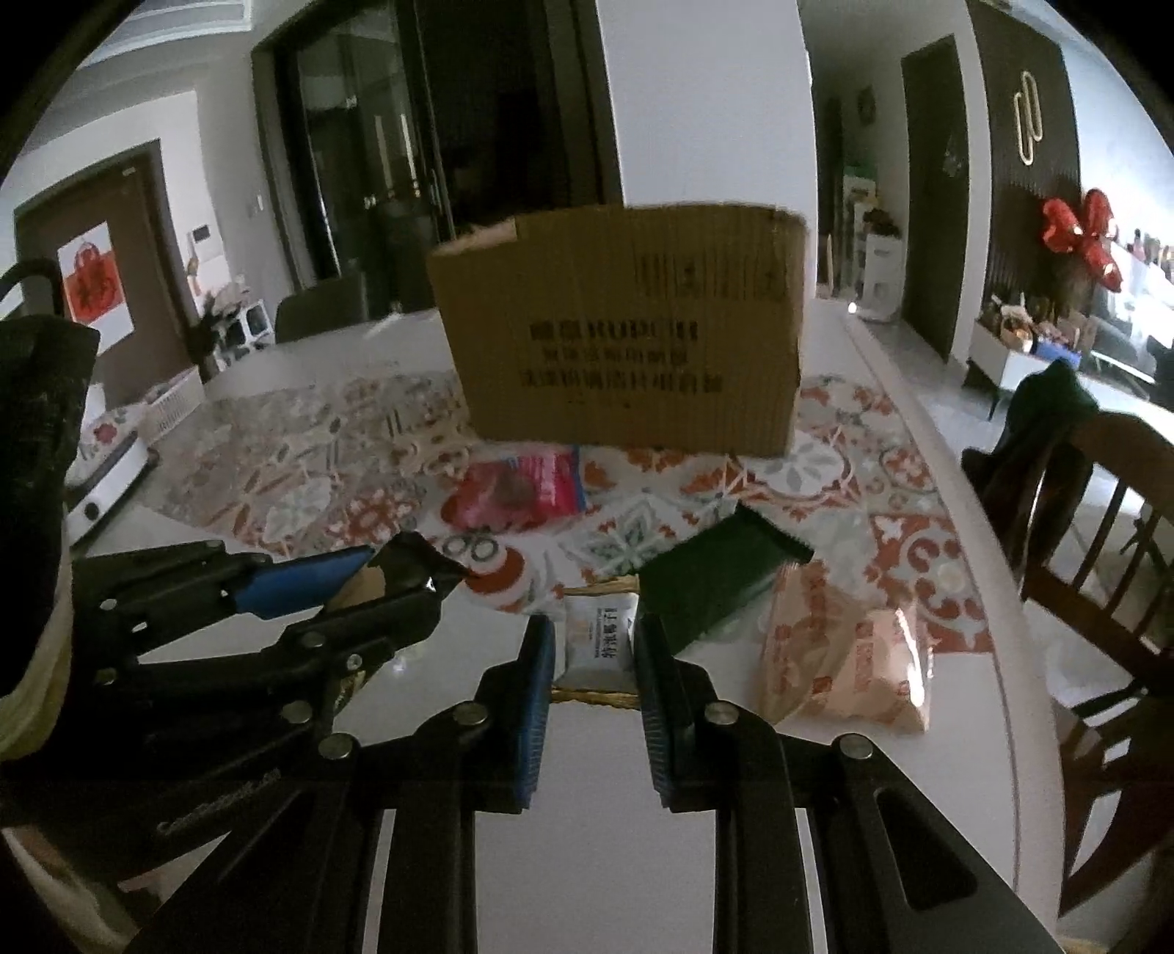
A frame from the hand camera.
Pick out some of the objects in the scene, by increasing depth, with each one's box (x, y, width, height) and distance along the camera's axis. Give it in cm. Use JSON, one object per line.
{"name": "pink snack packet", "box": [758, 561, 175, 171], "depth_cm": 14.1}
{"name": "dark green packet", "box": [638, 503, 176, 152], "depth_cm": 20.1}
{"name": "brown cardboard box", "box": [429, 205, 377, 251], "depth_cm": 23.6}
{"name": "pink snack packet", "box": [446, 448, 140, 84], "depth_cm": 25.6}
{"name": "patterned table runner", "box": [138, 373, 853, 279], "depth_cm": 35.3}
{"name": "wooden chair", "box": [274, 272, 95, 72], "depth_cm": 82.7}

